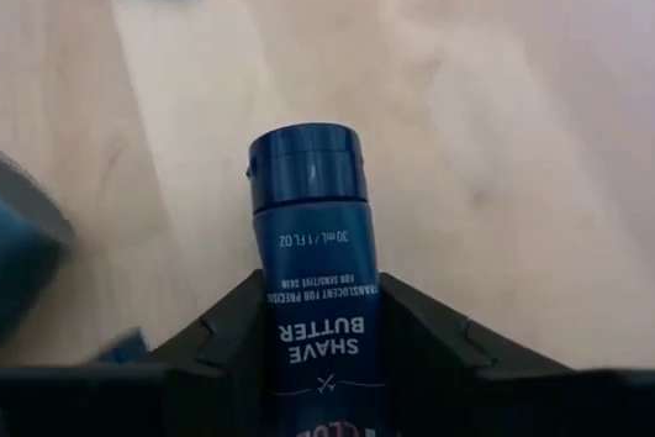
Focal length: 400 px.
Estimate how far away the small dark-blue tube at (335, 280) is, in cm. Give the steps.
True size ≈ 2.5 cm
Opposite edges: (266, 286), (378, 277)
Size in the image = sqrt((378 - 266)^2 + (286 - 277)^2) = 112 px
Distance from the camera = focal length * true size / size in the image = 400 * 2.5 / 112 = 8.9 cm
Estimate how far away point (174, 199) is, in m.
0.12
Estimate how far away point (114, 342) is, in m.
0.11
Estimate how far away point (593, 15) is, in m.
0.16
